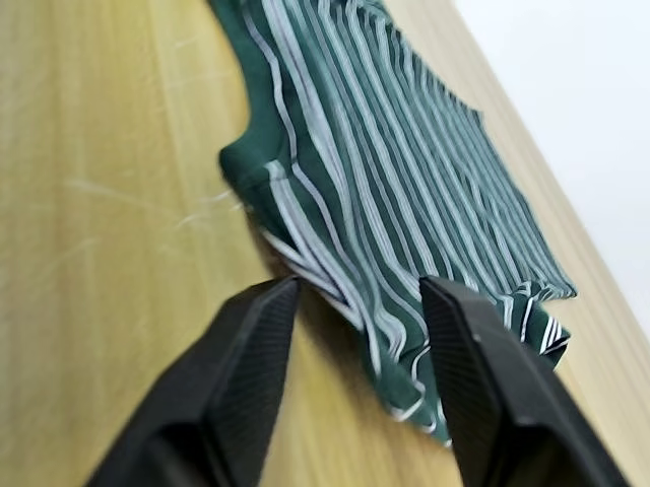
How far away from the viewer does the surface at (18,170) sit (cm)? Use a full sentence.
The estimated depth of the surface at (18,170) from the camera is 9.3 cm.
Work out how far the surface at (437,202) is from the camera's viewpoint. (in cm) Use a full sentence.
The range from the camera to the surface at (437,202) is 24.8 cm.
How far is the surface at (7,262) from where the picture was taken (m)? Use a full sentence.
The distance from the camera to the surface at (7,262) is 0.085 m.
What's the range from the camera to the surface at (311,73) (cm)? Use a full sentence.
The distance between the lens and the surface at (311,73) is 18.8 cm.
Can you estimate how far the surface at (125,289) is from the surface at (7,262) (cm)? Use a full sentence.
The real-world distance between the surface at (7,262) and the surface at (125,289) is approximately 3.0 cm.
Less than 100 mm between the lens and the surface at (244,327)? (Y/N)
Y
